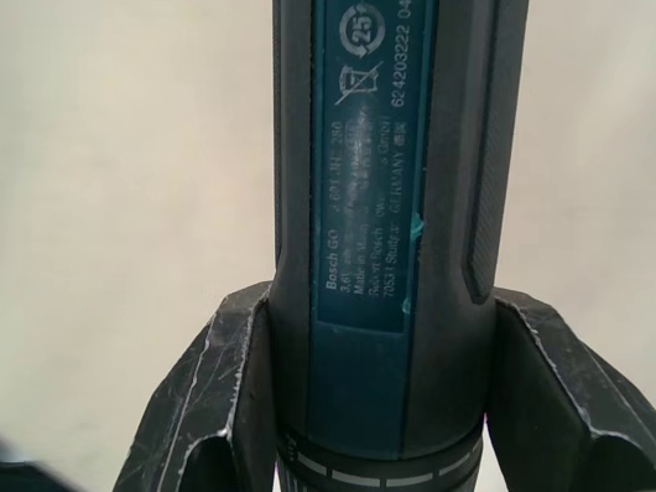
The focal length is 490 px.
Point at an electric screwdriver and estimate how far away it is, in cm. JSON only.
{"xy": [399, 40], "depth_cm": 6.0}
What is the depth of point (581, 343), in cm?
7.0
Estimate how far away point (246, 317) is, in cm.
7.5
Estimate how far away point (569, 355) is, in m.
0.067
